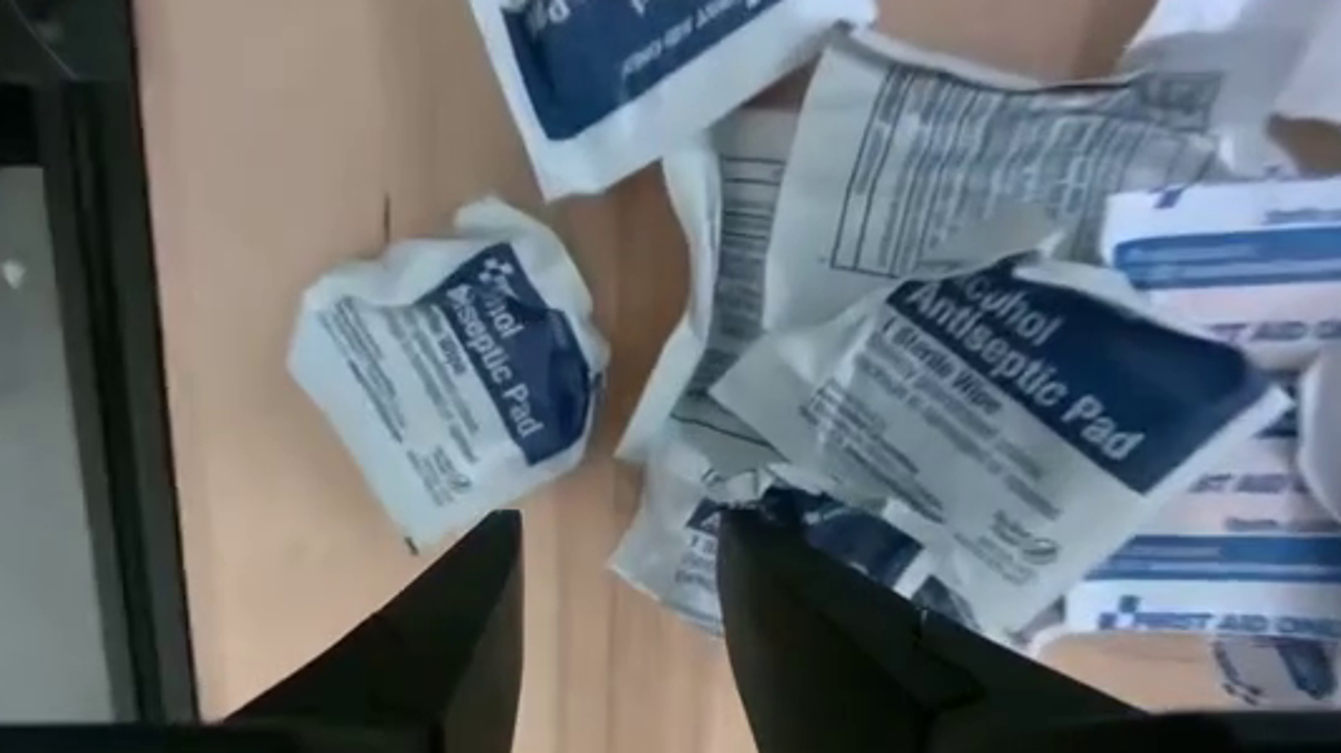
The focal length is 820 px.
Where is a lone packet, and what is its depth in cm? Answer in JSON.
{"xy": [445, 395], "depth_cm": 12.5}
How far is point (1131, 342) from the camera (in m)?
0.089
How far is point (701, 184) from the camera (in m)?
0.102
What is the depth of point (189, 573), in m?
0.151
